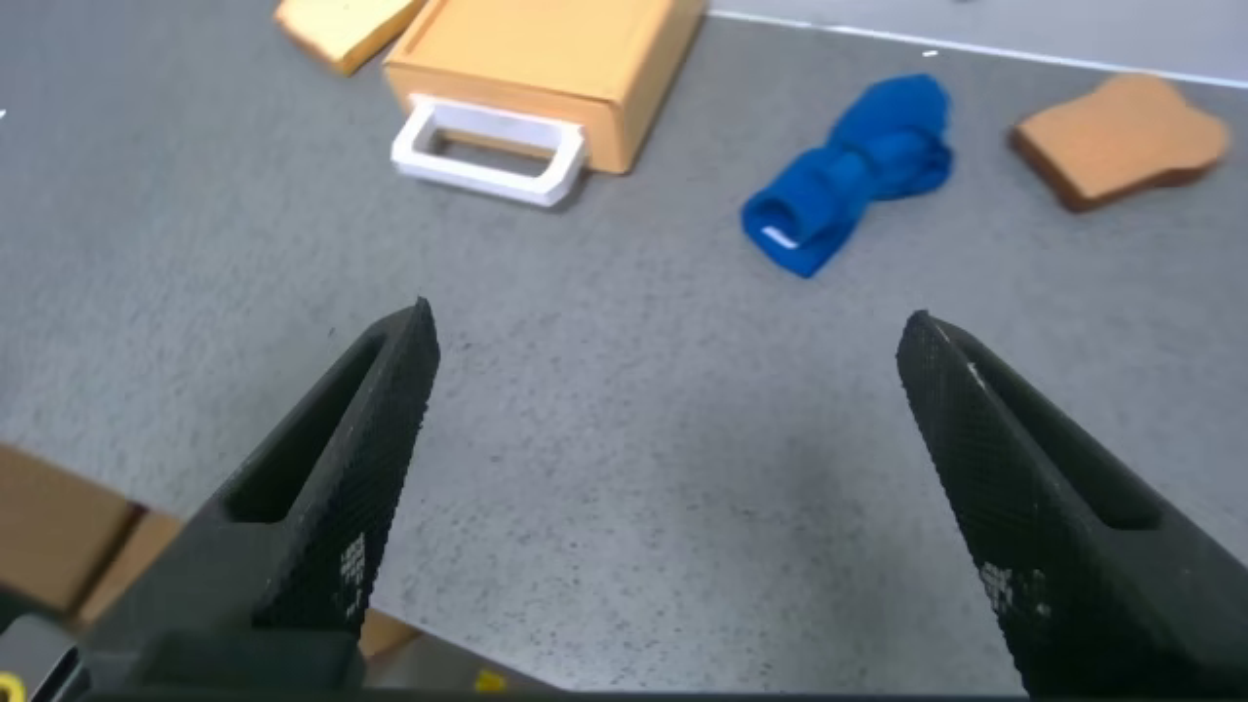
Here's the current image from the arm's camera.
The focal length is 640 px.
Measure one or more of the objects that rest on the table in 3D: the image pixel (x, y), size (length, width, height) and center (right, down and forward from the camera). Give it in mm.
1. blue cloth: [888, 145], [162, 71, 55], [163, -126, 448] mm

